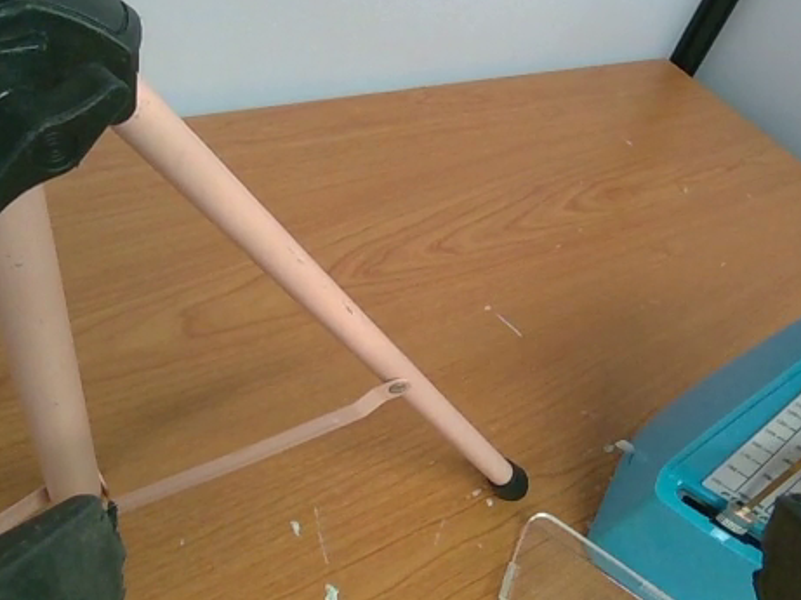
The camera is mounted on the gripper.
- If the gripper needs to reach the leg at (158, 134), does it go right or left from the camera's viewpoint?
- Left
- Swinging the camera right or left would put the leg at (158, 134) farther from the centre of view. Which is it?
- Right
- Taking x to grow rightward, would the offset dx = x_centre - x_object for the stand at (7, 56) be negative or positive?
- Positive
